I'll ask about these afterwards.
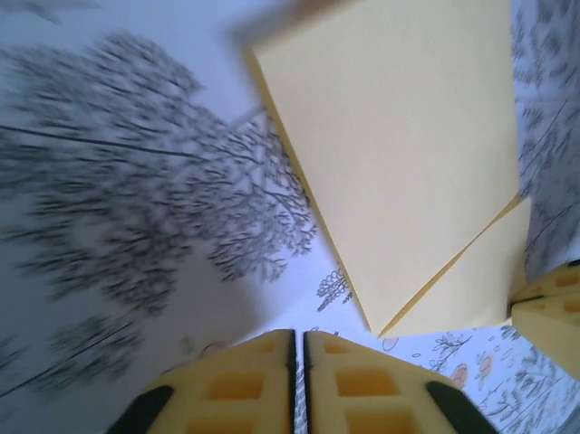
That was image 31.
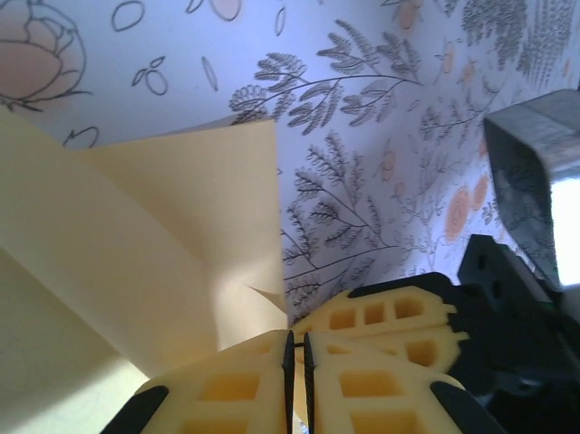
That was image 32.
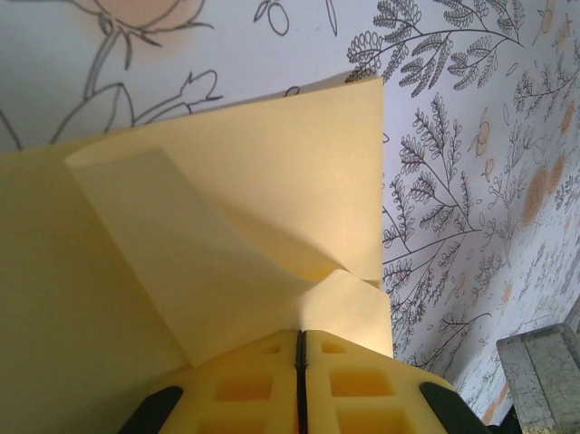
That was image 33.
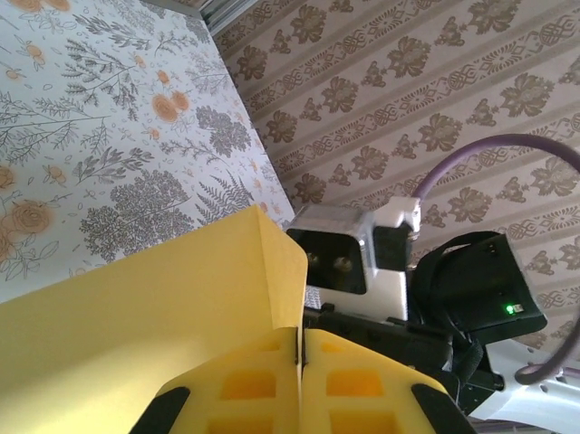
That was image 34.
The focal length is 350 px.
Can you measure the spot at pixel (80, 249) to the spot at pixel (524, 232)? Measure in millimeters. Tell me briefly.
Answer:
Best guess: 639 mm.
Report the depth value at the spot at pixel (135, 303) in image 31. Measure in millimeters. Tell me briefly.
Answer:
About 81 mm.
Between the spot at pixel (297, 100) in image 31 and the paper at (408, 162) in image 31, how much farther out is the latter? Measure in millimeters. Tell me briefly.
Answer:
About 26 mm further away.
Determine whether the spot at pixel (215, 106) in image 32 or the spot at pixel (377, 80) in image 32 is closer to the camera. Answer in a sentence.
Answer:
The spot at pixel (215, 106) in image 32 is nearer the lens.
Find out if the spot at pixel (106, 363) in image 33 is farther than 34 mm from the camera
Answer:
yes
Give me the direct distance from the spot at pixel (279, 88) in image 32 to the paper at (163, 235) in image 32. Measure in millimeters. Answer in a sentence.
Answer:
I'd say 55 mm.
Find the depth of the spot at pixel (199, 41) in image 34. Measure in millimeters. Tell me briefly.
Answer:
Roughly 617 mm from the viewpoint.
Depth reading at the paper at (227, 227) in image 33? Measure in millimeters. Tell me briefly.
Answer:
70 mm.
